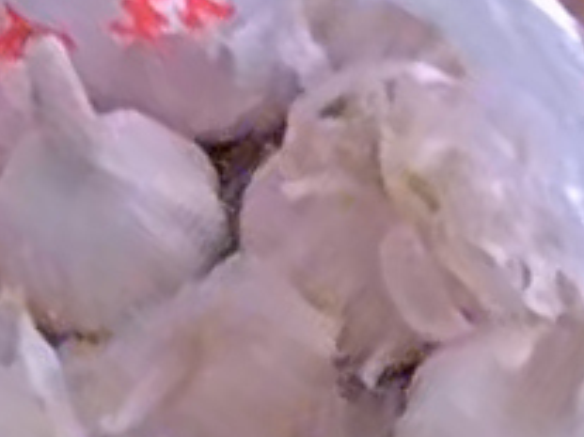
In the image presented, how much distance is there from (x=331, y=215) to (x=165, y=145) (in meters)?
0.05

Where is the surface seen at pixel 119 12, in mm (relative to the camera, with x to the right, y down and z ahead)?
(-38, -46, 359)

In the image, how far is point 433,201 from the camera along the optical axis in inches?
13.12

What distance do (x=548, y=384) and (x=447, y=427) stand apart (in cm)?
2.6

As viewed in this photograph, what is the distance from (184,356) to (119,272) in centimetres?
2.6

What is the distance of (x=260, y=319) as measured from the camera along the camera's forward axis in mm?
333

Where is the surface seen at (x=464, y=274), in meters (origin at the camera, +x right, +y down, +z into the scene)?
(0.034, 0.011, 0.330)

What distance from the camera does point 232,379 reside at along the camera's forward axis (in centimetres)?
33.5

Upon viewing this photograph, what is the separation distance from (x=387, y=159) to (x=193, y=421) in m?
0.07

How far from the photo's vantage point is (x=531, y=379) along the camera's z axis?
0.31m

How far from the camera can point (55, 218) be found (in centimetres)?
35.2

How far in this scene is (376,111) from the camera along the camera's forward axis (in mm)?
338

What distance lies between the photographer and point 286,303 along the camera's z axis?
0.33 metres

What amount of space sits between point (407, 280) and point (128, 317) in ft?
0.20

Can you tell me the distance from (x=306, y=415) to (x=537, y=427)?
5.0 centimetres

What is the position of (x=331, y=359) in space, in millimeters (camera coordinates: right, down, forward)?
(8, 29, 333)

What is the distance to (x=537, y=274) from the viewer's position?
33.0 centimetres

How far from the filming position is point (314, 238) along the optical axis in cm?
34.7
